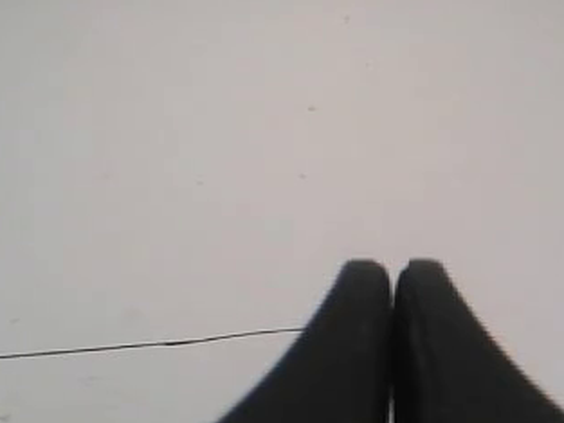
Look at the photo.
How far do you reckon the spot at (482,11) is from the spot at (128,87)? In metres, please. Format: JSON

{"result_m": 0.226}

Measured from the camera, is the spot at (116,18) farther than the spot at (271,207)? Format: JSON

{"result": true}

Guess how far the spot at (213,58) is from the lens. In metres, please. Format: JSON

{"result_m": 0.530}

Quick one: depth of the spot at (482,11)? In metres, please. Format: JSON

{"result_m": 0.552}

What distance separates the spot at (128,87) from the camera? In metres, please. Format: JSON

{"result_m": 0.512}

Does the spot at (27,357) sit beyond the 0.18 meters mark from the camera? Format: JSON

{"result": true}

